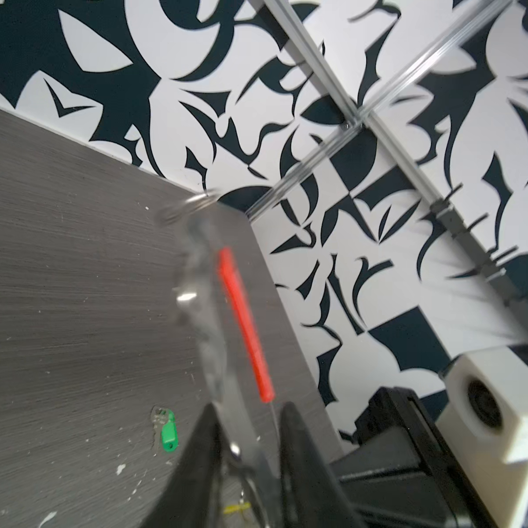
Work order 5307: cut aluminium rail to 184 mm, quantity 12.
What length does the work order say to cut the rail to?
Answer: The rail is to be cut to 184 mm.
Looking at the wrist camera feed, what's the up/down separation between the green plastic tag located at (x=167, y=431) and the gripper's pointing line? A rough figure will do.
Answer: Down 293 millimetres.
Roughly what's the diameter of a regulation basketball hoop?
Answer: A regulation basketball hoop is about 46 cm (18 inches) in diameter.
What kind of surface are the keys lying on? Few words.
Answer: Dark grey wood-grain tabletop
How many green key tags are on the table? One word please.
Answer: One
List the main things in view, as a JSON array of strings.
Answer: ["shiny metal utensil-like object", "red stick-like object", "keys with green tag", "black gripper", "white device with round lens", "metal frame rails", "patterned backdrop"]
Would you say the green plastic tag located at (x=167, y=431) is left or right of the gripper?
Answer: Left.
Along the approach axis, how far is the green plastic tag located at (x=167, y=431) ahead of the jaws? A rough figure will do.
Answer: 194 millimetres.
